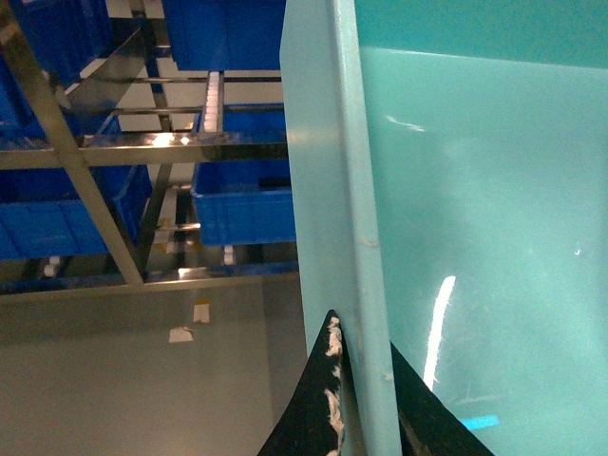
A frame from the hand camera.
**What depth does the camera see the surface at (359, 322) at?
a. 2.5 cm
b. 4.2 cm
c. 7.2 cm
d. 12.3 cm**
c. 7.2 cm

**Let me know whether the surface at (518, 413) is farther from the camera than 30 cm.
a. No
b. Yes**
a. No

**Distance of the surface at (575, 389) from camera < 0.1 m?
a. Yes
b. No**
b. No

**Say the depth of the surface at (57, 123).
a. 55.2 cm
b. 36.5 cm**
a. 55.2 cm

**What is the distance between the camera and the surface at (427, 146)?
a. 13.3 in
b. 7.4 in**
b. 7.4 in

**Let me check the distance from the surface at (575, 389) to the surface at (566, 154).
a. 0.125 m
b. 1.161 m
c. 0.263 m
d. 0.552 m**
a. 0.125 m

